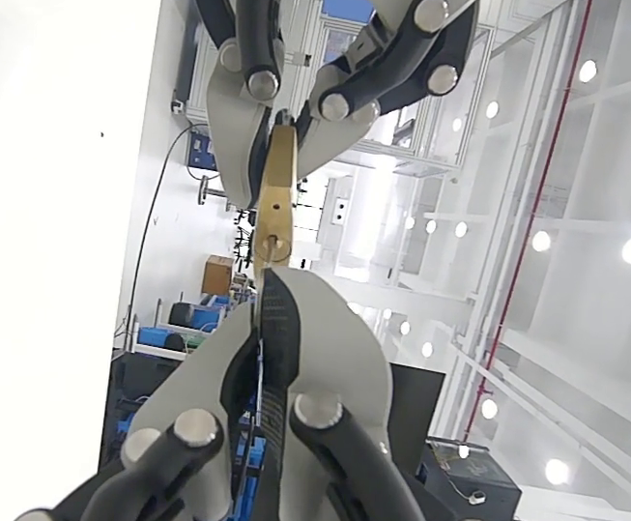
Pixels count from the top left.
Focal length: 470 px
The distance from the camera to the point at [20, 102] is 0.22 m.
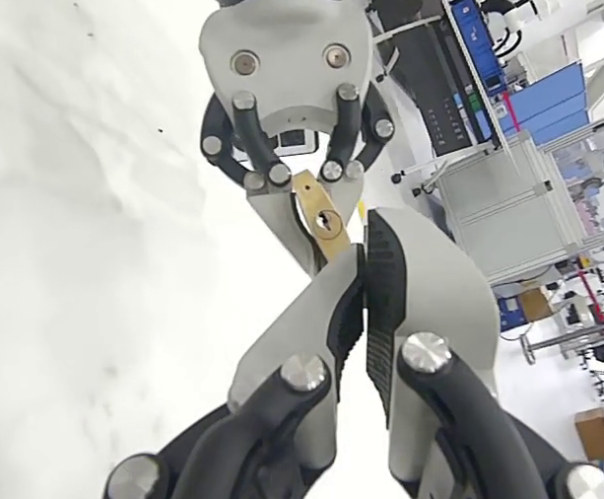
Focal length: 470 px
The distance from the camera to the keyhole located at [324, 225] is 0.18 m.
